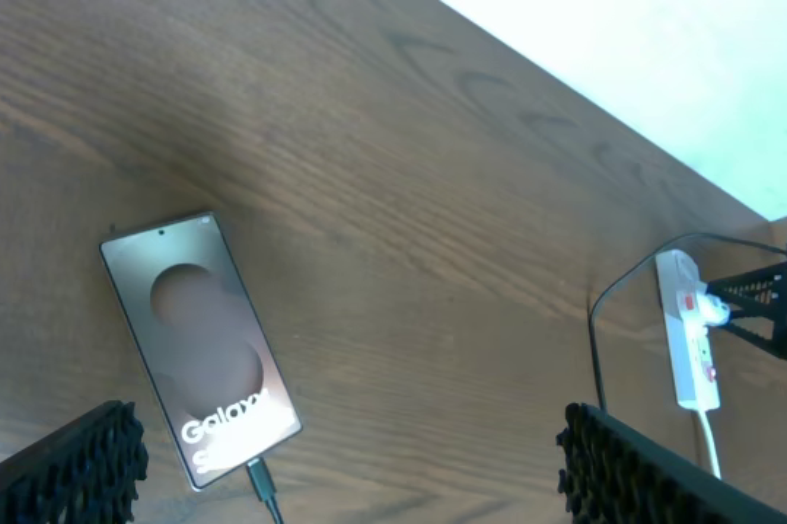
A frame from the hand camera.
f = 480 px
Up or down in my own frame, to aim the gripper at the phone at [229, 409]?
Go down.

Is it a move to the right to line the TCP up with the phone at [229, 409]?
no

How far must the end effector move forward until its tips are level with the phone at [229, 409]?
Something like 15.8 cm.

